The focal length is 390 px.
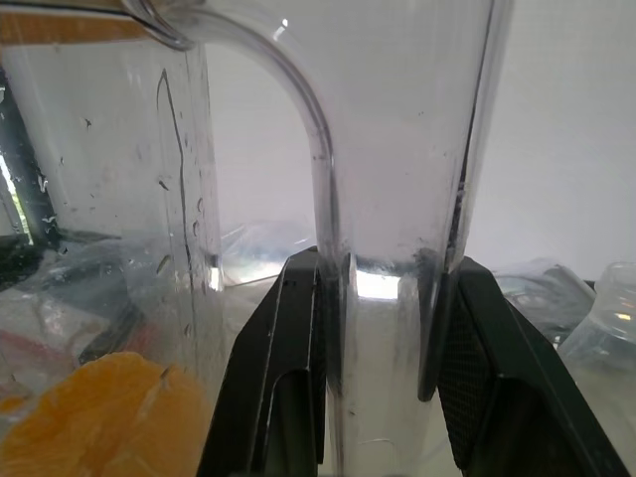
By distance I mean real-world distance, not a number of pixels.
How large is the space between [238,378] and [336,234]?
0.029m

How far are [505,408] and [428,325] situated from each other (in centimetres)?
2.0

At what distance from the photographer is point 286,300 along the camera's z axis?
7.0 centimetres

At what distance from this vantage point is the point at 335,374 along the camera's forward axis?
8.5 cm

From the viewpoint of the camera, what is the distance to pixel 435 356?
77 millimetres

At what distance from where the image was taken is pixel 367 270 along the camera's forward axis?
74 mm

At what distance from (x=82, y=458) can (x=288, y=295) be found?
5.5 cm

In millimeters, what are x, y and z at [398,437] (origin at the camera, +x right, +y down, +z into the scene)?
(20, 46, 89)

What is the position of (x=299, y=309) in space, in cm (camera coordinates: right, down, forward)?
(-0.2, 1.2, 6.8)

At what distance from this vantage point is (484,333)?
0.063m

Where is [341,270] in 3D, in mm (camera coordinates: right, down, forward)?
(6, 6, 76)

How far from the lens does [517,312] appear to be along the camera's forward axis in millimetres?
67

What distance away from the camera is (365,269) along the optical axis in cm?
7.4

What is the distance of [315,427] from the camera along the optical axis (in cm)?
6.7

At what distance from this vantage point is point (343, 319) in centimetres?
8.0

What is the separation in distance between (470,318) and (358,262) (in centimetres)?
2.1
